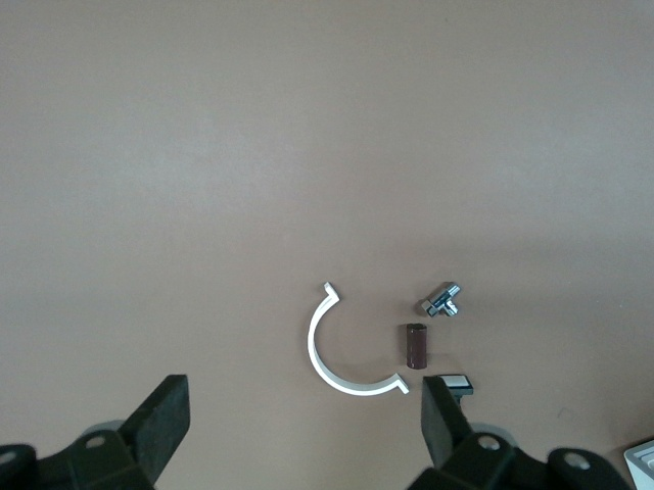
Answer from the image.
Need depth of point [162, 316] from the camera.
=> 59.4 centimetres
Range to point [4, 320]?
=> 59.7 centimetres
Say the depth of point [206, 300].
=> 59.0 centimetres
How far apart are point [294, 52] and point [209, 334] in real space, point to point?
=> 42.5 centimetres
